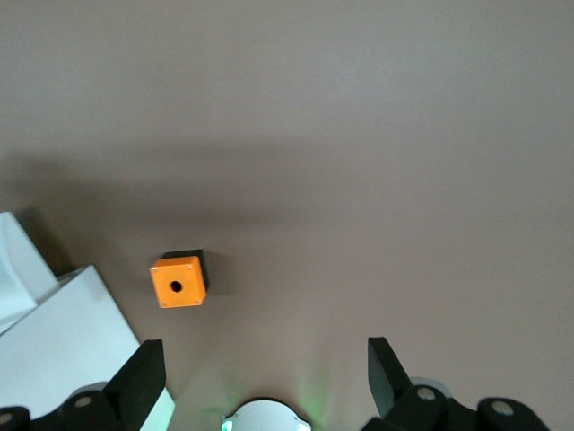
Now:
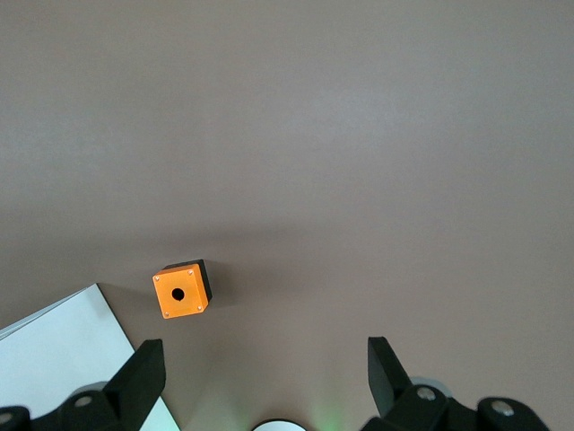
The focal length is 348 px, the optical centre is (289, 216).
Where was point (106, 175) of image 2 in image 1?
[103, 156]
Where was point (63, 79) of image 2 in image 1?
[54, 46]
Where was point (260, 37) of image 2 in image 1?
[278, 19]
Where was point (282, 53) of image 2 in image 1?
[300, 40]
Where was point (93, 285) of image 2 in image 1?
[90, 266]
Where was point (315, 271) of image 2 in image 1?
[314, 269]
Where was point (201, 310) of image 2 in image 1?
[198, 302]
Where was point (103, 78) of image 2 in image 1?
[100, 50]
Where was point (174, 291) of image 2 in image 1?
[172, 283]
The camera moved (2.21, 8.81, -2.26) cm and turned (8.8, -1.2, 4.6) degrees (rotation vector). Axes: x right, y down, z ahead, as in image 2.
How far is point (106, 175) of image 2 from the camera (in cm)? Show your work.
Same point in image 1: (103, 156)
Lens distortion: small
Corrected for the turn = (103, 156) rotated by (-8.8, 1.2, -4.6) degrees = (112, 225)
Parallax in y = 225 − 175 = 50 px
Pixels from centre = 225 − 216 = 9 px
Depth = (focal length × move down − pixels from centre × move ahead) ÷ parallax = (348 × 8.81 − 9 × (-2.26)) ÷ 50 = (3065.88 − (-20.34)) ÷ 50 = 3086.22 ÷ 50 = 61.7 cm
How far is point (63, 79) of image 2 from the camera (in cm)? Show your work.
Same point in image 1: (54, 46)
Lens distortion: small
Corrected for the turn = (54, 46) rotated by (-8.8, 1.2, -4.6) degrees = (67, 127)
Parallax in y = 127 − 79 = 48 px
Pixels from centre = 127 − 216 = -89 px
Depth = (focal length × move down − pixels from centre × move ahead) ÷ parallax = (348 × 8.81 − (-89) × (-2.26)) ÷ 48 = (3065.88 − 201.14) ÷ 48 = 2864.74 ÷ 48 = 59.7 cm
